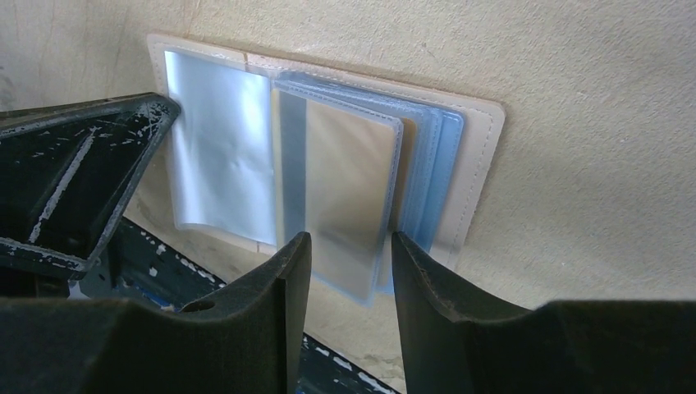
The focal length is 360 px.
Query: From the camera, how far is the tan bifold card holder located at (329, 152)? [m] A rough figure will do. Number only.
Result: 0.15
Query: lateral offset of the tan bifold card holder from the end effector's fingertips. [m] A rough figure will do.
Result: 0.01 left
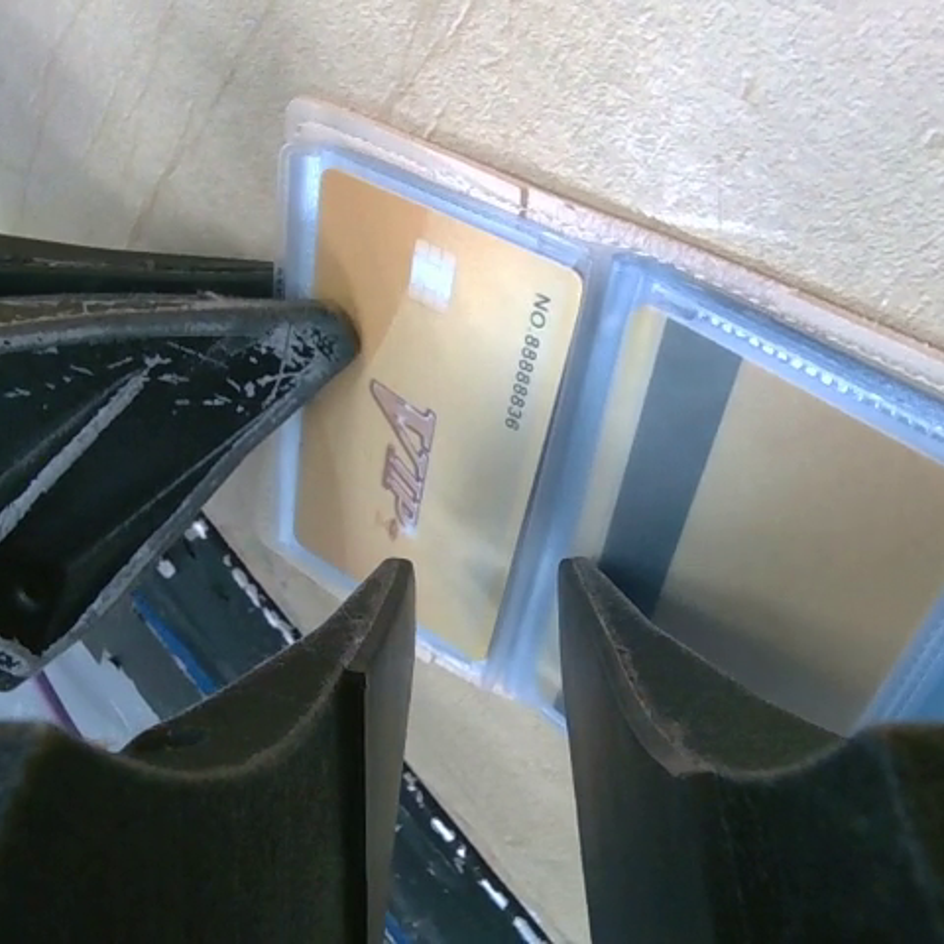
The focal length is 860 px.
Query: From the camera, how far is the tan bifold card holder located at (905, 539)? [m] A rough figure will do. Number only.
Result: 0.12
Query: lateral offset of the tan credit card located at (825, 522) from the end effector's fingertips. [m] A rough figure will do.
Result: 0.05 right
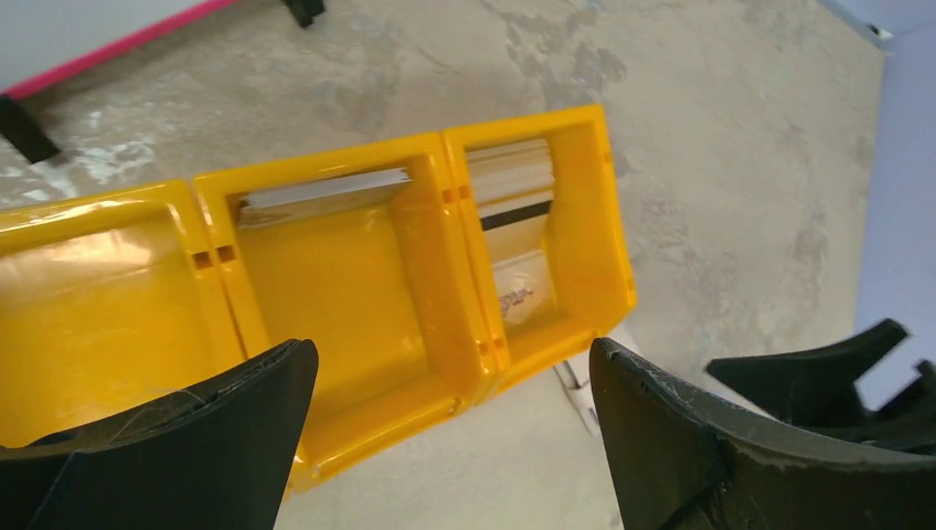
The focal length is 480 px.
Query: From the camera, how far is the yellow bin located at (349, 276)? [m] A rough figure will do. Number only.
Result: 0.31
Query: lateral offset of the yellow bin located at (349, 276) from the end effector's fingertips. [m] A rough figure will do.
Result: 0.07 left
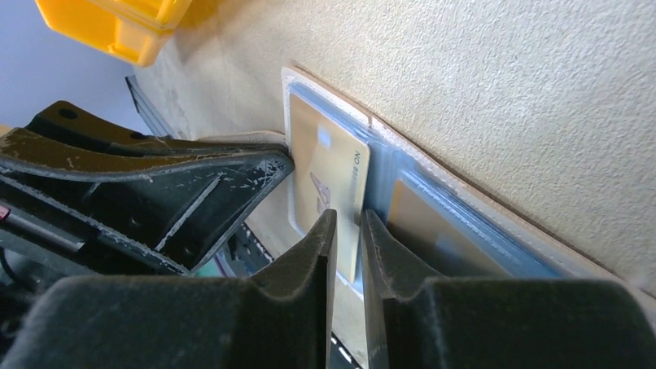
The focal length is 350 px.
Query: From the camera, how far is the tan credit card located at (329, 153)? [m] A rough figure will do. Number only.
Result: 0.15
